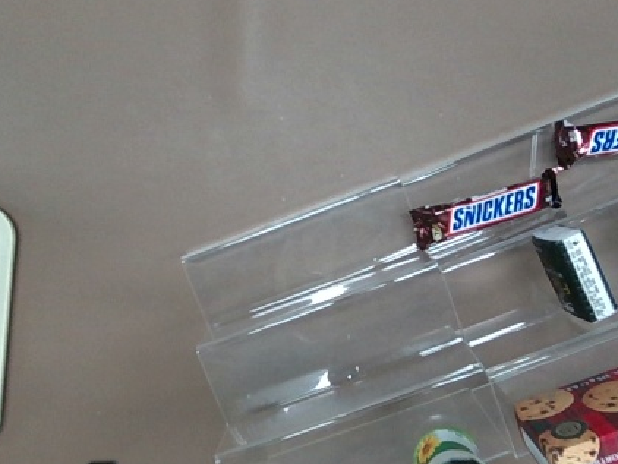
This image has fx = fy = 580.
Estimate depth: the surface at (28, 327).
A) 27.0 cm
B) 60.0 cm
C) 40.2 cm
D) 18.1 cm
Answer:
B
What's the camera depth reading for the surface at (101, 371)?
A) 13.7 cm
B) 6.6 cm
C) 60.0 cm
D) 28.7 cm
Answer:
C
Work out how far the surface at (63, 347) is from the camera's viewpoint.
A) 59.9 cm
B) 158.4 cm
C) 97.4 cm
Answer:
A
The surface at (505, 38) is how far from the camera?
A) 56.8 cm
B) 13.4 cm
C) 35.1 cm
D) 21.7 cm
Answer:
A
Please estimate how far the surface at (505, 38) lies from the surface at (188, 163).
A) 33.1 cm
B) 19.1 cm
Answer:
A
